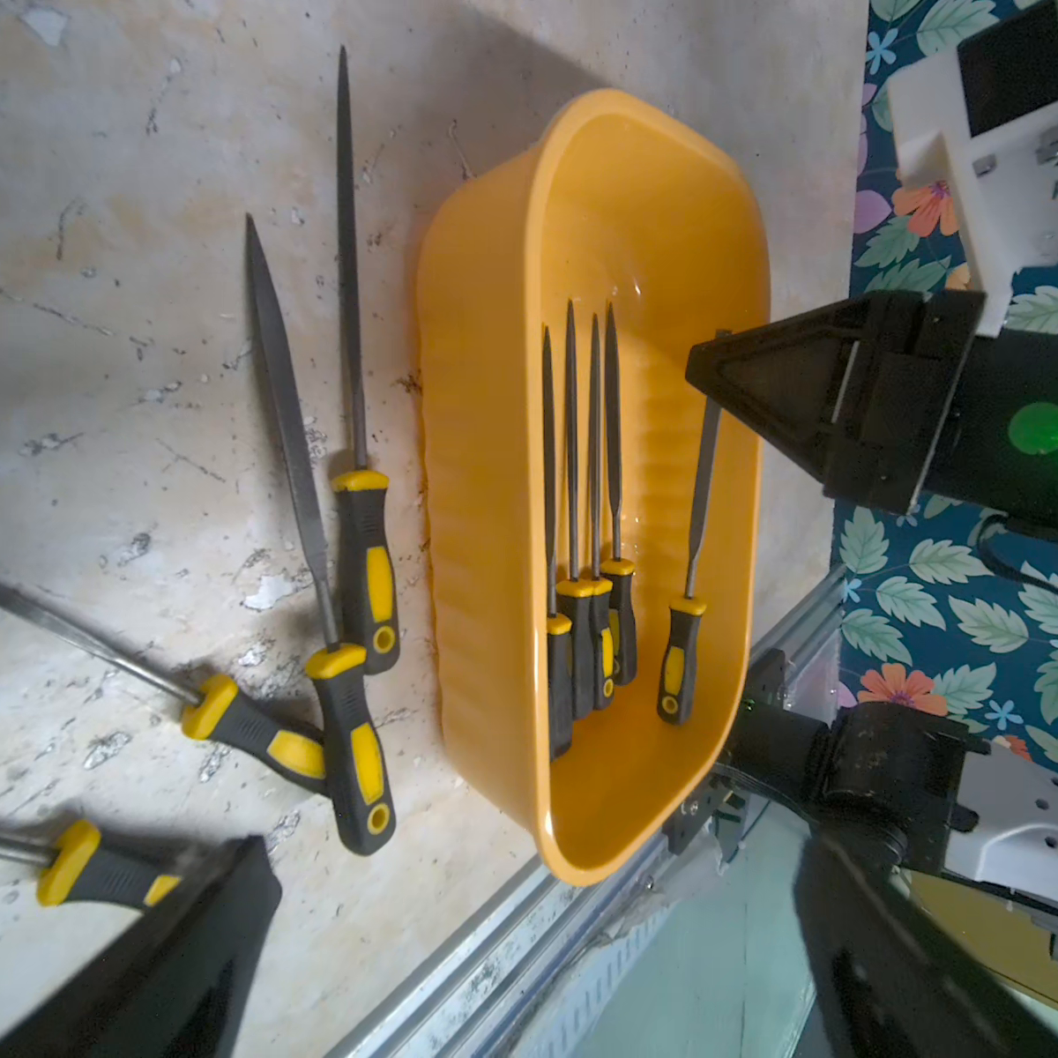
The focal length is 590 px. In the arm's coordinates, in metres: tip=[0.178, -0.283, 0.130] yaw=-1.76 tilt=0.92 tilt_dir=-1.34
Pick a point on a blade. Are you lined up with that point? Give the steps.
Blade: at (346, 137)
Going straight down, the gripper lands at: (242, 689)
Error right in the picture: about 0.043 m
Error up in the picture: about 0.150 m
Picture right, in the arm's axes = (cos(yaw), sin(yaw)) = (cos(-1.76), sin(-1.76)) = (-0.188, -0.982)
Picture up, in the arm's axes = (-sin(yaw), cos(yaw)) = (0.982, -0.188)
Move = error right * picture right + error up * picture up = 0.043 * (-0.188, -0.982) + 0.150 * (0.982, -0.188) = (0.139, -0.070) m
Goal = tip + move = (0.178, -0.283) + (0.139, -0.070) = (0.317, -0.353) m
Distance to move = sqrt(0.139^2 + (-0.070)^2) = 0.156 m
Lined up (within 0.02 m)? 0.156 >= 0.02, so no
